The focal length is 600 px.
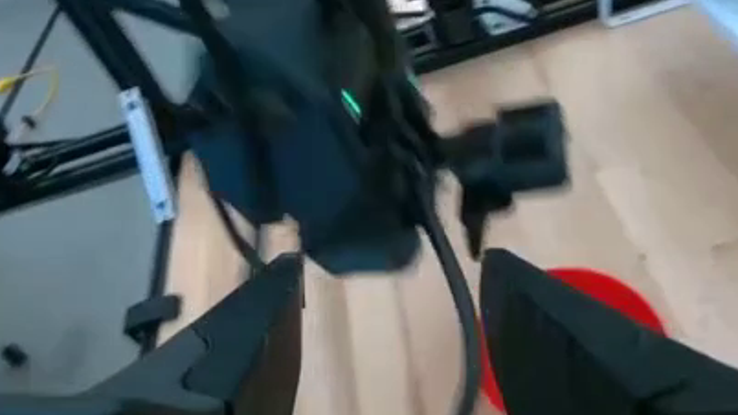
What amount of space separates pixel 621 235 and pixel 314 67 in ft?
1.237

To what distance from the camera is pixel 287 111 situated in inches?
7.48

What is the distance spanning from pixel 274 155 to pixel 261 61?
0.035 metres

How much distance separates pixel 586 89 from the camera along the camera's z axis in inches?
23.58

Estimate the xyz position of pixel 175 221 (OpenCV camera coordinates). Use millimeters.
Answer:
(-216, 15, 648)

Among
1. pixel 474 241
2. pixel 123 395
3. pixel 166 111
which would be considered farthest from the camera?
pixel 166 111

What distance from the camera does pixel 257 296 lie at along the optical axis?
8.4 cm

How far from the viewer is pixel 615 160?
53.4 centimetres

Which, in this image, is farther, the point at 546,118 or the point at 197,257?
the point at 197,257

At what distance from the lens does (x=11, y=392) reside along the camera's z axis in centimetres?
162.6

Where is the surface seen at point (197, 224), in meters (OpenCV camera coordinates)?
(-0.186, 0.018, 0.633)

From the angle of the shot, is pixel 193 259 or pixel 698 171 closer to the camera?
pixel 698 171

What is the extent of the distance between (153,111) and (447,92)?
0.336 metres

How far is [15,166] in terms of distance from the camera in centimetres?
73.4

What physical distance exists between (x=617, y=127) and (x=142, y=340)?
48.6cm

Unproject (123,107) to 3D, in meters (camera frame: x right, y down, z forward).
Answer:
(-0.275, -0.112, 0.643)

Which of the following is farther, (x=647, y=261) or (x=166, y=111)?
(x=166, y=111)

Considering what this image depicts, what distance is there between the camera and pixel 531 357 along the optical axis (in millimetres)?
86

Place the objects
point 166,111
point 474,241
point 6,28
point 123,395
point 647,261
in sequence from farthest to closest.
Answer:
1. point 6,28
2. point 166,111
3. point 647,261
4. point 474,241
5. point 123,395

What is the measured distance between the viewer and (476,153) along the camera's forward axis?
30.5 cm

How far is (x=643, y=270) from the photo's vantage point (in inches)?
18.23

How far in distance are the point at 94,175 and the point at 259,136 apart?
61.4cm

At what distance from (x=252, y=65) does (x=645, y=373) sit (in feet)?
0.484
